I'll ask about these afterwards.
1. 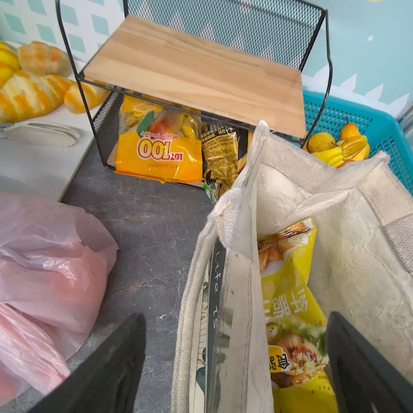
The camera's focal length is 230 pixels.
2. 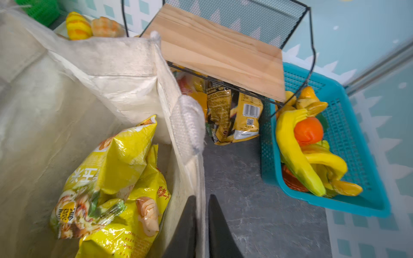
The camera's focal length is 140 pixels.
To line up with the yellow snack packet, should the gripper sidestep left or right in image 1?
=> Right.
